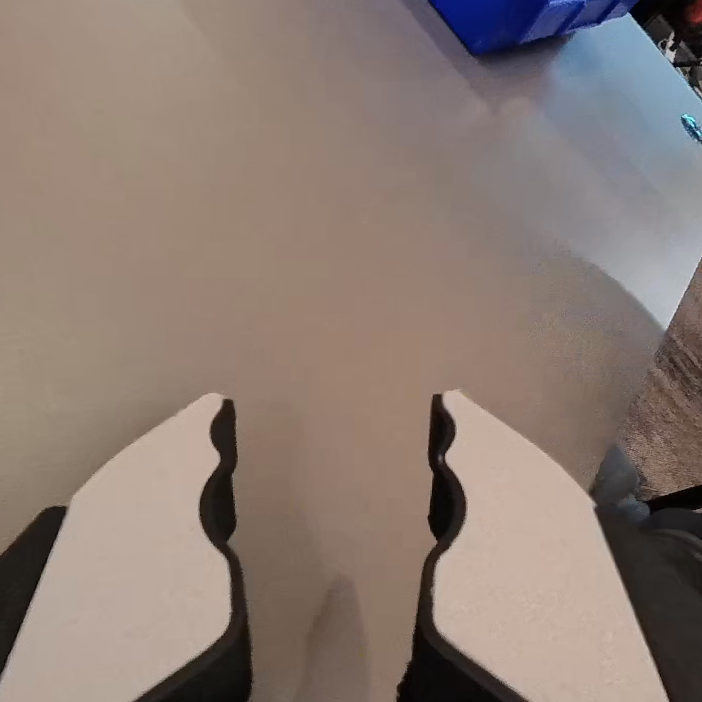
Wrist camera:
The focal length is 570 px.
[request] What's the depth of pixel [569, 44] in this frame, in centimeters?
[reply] 50.2
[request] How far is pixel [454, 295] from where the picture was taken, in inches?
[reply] 10.9
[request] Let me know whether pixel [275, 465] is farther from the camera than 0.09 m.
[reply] yes
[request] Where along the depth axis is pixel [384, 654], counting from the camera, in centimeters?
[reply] 17.0
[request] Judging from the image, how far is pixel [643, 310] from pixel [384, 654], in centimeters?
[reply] 28.2
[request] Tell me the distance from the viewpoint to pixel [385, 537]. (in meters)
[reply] 0.192
